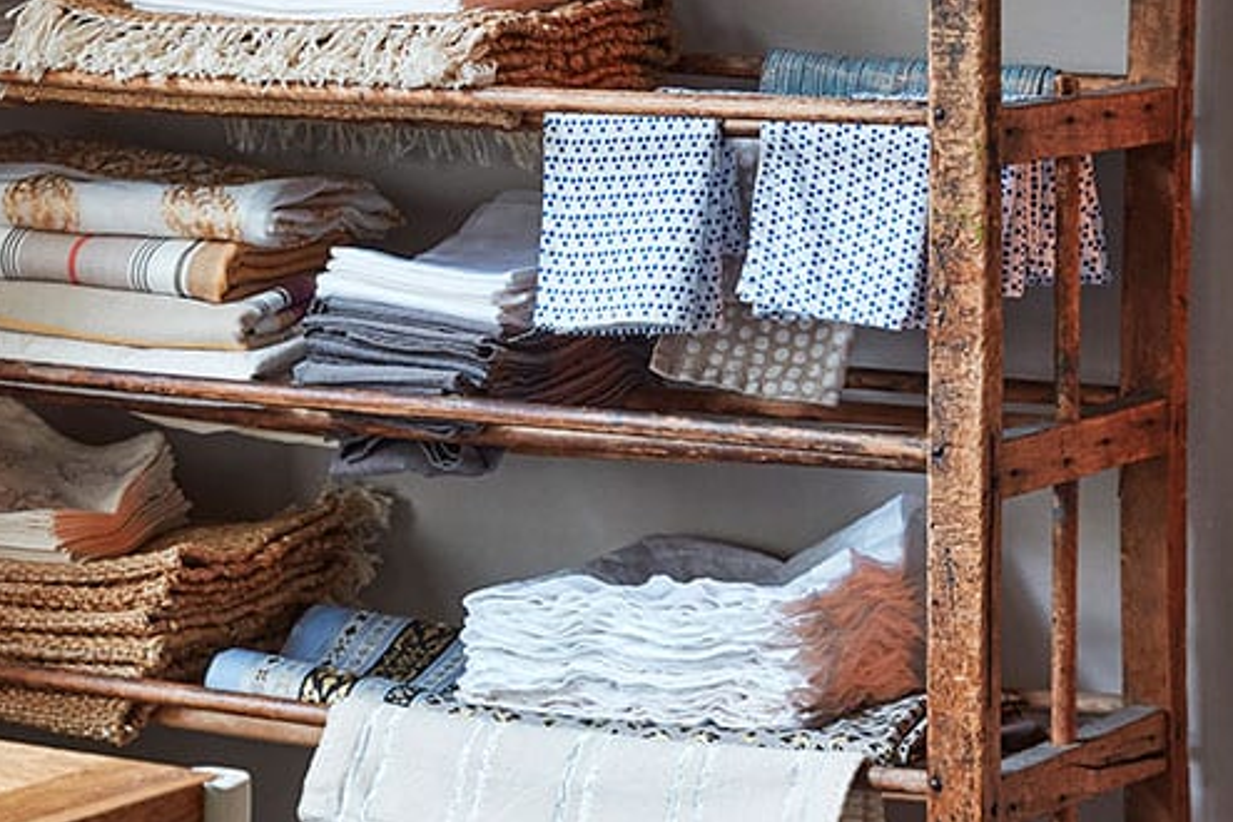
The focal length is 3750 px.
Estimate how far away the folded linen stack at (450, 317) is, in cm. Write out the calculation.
Endpoints: (343, 469), (642, 343)
Real size ≈ 22.5 cm
Size in pixels = sqrt((642 - 343)^2 + (469 - 343)^2) = 324 px
Distance from the camera = focal length * real size / size in pixels = 3750 * 22.5 / 324 = 260.4 cm
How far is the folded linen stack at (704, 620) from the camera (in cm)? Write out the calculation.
Endpoints: (458, 700), (926, 593)
Real size ≈ 32.0 cm
Size in pixels = sqrt((926 - 458)^2 + (700 - 593)^2) = 480 px
Distance from the camera = focal length * real size / size in pixels = 3750 * 32.0 / 480 = 250.0 cm
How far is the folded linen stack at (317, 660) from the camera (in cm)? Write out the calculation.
Endpoints: (208, 662), (462, 660)
Real size ≈ 18.3 cm
Size in pixels = sqrt((462 - 208)^2 + (662 - 660)^2) = 254 px
Distance from the camera = focal length * real size / size in pixels = 3750 * 18.3 / 254 = 270.2 cm
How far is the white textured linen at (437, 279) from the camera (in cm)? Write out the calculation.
Endpoints: (328, 255), (537, 267)
Real size ≈ 14.6 cm
Size in pixels = sqrt((537 - 328)^2 + (267 - 255)^2) = 209 px
Distance from the camera = focal length * real size / size in pixels = 3750 * 14.6 / 209 = 262.0 cm
